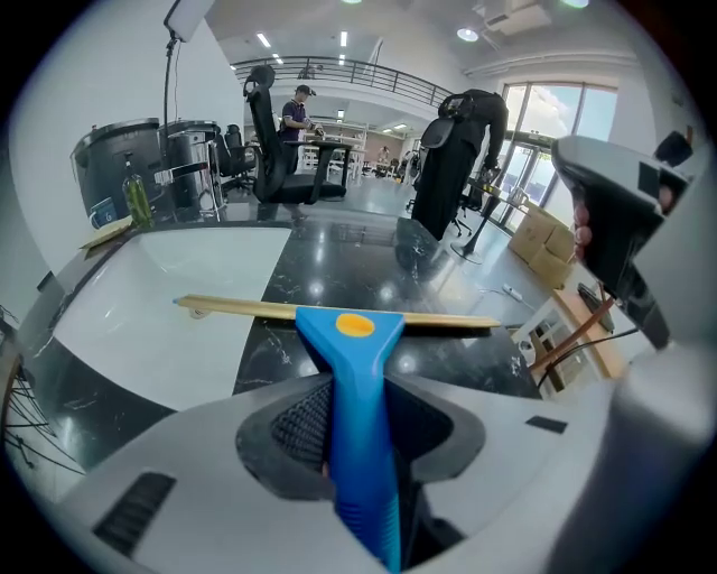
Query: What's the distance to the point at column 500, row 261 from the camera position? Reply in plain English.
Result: Seen from the camera, the point at column 500, row 261 lies at a depth of 1861 mm.
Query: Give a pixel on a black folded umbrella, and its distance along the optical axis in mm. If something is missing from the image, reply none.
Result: none
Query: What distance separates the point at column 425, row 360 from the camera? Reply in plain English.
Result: In this image, the depth of the point at column 425, row 360 is roughly 136 mm.
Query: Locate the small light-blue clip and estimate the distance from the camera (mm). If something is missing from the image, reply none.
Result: none
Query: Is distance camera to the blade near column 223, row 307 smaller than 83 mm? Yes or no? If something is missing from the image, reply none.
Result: No
